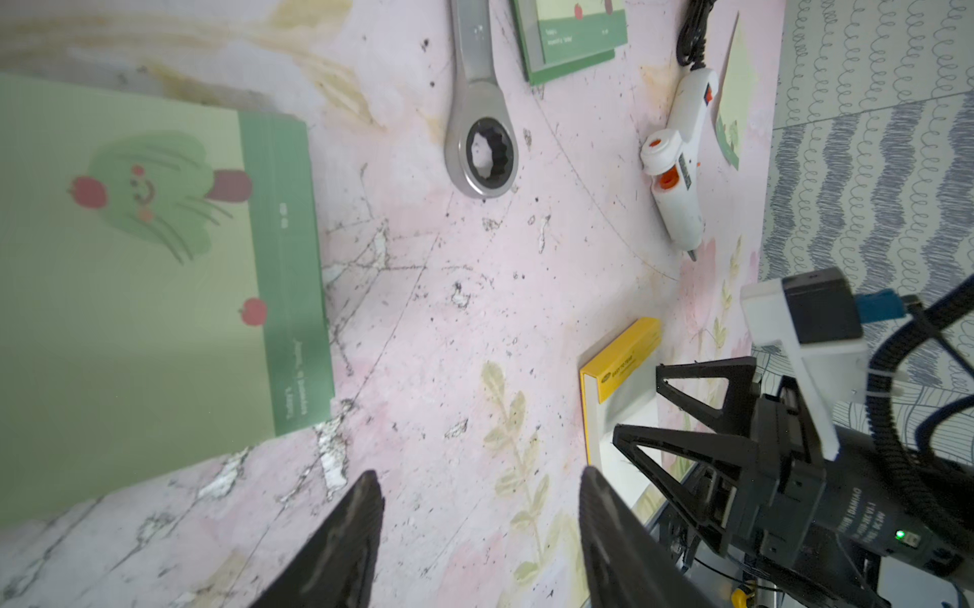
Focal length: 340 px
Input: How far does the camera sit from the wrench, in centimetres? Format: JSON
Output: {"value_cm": 14.4}
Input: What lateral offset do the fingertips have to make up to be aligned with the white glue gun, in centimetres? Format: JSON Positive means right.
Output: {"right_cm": 13.5}
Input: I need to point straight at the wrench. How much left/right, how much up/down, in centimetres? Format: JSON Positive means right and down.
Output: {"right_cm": 0.0, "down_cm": -8.8}
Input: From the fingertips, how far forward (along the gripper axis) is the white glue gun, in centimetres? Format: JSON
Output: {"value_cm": 19.7}
